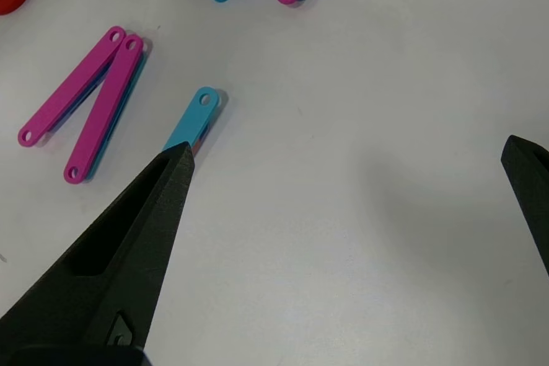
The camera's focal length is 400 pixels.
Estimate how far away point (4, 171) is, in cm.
34.8
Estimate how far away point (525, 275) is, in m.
0.229
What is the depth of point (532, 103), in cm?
24.9
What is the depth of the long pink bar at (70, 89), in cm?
33.8
